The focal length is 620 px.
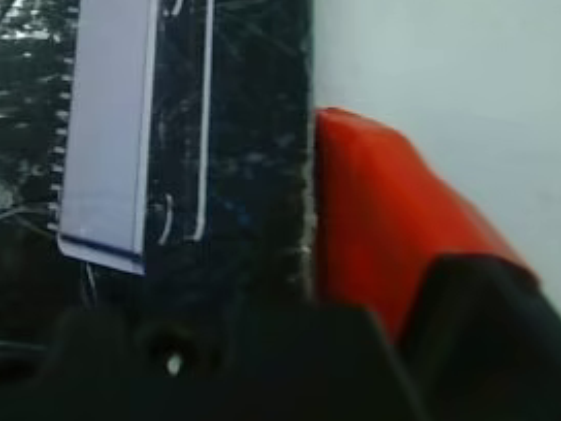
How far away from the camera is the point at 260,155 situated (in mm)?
104

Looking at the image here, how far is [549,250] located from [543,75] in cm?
3.7

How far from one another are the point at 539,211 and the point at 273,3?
0.071m

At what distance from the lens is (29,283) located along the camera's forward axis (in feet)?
0.298

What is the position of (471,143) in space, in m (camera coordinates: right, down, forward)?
(0.037, -0.014, 0.141)

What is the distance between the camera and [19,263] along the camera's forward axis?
9.1cm

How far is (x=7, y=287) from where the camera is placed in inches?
3.53

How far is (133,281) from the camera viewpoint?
0.095m

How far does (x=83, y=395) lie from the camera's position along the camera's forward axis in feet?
0.165

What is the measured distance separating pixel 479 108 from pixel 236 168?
63 mm

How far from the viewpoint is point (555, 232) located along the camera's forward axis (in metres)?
0.144

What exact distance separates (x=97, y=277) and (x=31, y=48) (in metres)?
0.040

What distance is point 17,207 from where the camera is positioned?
0.092 meters

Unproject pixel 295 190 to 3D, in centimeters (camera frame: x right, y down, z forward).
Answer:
(0.2, -0.3, 10.5)

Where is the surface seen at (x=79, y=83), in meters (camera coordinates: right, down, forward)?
(-0.032, -0.021, 0.097)

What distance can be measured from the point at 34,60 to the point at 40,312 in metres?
0.041

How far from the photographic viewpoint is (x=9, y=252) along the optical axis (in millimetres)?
91

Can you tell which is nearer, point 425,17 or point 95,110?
point 95,110

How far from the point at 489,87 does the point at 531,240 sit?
3.2cm
